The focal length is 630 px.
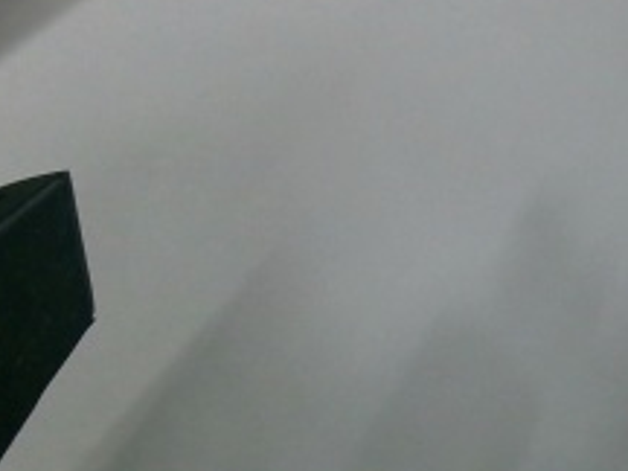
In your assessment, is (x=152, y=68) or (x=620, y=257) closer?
(x=620, y=257)

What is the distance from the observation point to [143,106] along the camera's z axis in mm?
155

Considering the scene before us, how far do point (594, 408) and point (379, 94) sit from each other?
85 millimetres

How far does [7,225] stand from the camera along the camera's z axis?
3.03 inches

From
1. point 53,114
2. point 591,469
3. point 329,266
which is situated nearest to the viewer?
point 591,469

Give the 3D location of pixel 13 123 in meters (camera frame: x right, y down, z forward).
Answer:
(-0.072, -0.027, 0.155)

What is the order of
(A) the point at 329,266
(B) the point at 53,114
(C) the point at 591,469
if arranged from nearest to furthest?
1. (C) the point at 591,469
2. (A) the point at 329,266
3. (B) the point at 53,114

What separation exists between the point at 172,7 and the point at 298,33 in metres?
0.035

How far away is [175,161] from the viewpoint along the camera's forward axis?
0.485ft

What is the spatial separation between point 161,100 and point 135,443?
0.263 ft

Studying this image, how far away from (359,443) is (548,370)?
3.9 centimetres

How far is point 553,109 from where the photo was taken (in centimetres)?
15.0

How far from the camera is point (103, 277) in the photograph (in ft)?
0.444

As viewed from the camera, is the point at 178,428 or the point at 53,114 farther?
the point at 53,114

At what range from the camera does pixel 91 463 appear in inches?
4.69

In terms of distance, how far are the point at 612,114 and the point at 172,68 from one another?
0.110m

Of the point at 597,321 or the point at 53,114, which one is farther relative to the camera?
the point at 53,114

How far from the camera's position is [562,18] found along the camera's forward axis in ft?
0.536

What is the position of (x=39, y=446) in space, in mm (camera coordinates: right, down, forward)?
(-51, 39, 121)

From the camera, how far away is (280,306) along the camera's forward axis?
13.1 cm

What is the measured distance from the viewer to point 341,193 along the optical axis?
142 mm

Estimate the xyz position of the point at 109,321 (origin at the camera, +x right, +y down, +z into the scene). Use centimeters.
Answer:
(-4.1, 1.7, 13.1)

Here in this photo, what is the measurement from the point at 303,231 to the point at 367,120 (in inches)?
1.31
